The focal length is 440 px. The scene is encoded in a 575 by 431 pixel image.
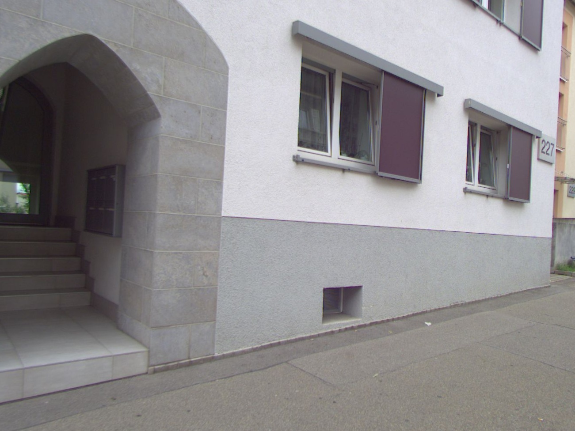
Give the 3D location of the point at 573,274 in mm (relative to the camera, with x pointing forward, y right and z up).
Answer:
(10136, 6868, -1375)

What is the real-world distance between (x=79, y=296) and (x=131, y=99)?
2649 mm

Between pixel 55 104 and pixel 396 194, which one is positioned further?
pixel 55 104

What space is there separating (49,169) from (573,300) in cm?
910

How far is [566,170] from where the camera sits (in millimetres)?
16562

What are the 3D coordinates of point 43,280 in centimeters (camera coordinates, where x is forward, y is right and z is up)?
(542, -290, -75)

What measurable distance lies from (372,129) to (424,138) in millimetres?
798

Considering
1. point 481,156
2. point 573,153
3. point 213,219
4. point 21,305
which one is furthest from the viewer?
point 573,153

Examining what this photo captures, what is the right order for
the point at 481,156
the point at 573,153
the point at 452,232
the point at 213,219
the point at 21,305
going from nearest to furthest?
the point at 213,219, the point at 21,305, the point at 452,232, the point at 481,156, the point at 573,153

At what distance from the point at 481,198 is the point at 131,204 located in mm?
5429

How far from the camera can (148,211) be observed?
154 inches

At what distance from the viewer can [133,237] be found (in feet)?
13.6

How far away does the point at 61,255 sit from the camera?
6057 millimetres

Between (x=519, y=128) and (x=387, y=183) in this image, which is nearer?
(x=387, y=183)

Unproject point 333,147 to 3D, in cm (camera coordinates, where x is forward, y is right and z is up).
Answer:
(540, 57, 80)

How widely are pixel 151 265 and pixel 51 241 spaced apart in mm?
3146

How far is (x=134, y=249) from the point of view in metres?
4.12

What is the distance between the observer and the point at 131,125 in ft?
14.0

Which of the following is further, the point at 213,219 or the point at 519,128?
the point at 519,128

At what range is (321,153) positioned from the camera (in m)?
5.28

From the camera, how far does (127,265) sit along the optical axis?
4245 mm

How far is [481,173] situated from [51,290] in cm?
728

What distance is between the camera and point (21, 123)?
378 inches
